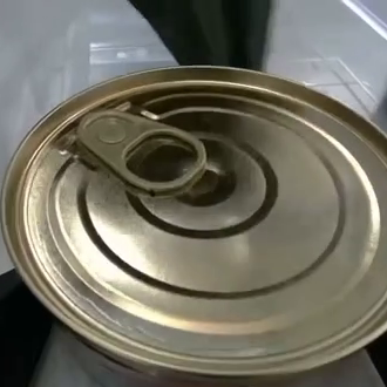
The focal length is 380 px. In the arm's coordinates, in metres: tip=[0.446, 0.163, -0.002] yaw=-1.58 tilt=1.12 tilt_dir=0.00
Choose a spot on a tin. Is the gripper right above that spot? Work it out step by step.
Tin: at (220, 229)
Where the gripper would land: (209, 275)
Gap right in the image ≈ -0.001 m
Gap up in the image ≈ -0.011 m (as if seen from straight overhead; perspective puts the point's pixel above the landing spot)
Image right, in the arm's axes = (cos(yaw), sin(yaw)) = (cos(-1.58), sin(-1.58)) = (-0.009, -1.000)
Image up, in the arm's axes = (-sin(yaw), cos(yaw)) = (1.000, -0.009)
Move = gap right × image right + gap up × image up = -0.001 × (-0.009, -1.000) + (-0.011) × (1.000, -0.009) = (-0.011, 0.001) m
New position = tip + move = (0.446, 0.163) + (-0.011, 0.001) = (0.435, 0.164) m
Length of the move = √((-0.011)² + 0.001²) = 0.011 m
Lined up (within 0.02 m)? 0.011 < 0.02, so yes
